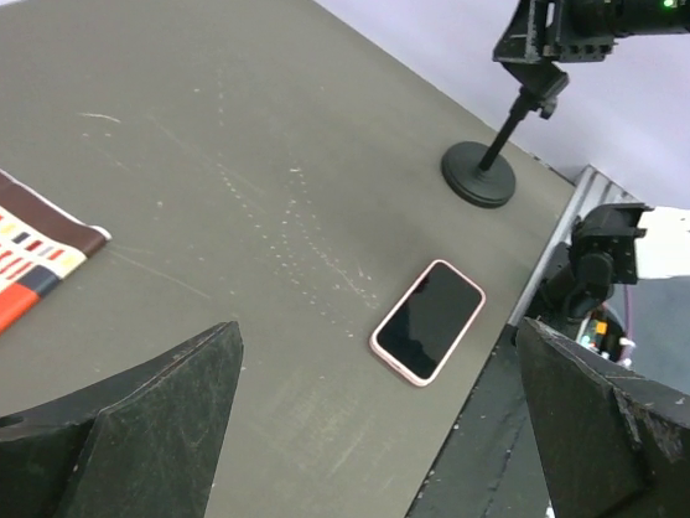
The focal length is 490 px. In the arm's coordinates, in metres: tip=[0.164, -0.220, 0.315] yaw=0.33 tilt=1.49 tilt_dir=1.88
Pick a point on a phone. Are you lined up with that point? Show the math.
Phone: pixel (421, 331)
Going straight down, the gripper lands at: (262, 503)
Gap right in the image ≈ 0.141 m
Gap up in the image ≈ 0.175 m
Image right, in the arm's axes = (cos(yaw), sin(yaw)) = (cos(0.33), sin(0.33)) = (0.946, 0.324)
Image up, in the arm's axes = (-sin(yaw), cos(yaw)) = (-0.324, 0.946)
Move = gap right × image right + gap up × image up = 0.141 × (0.946, 0.324) + 0.175 × (-0.324, 0.946) = (0.077, 0.211) m
Target = tip + move = (0.164, -0.220) + (0.077, 0.211) = (0.241, -0.009) m
Length of the move = √(0.077² + 0.211²) = 0.225 m
Lined up (within 0.02 m)? 0.225 ≥ 0.02, so no
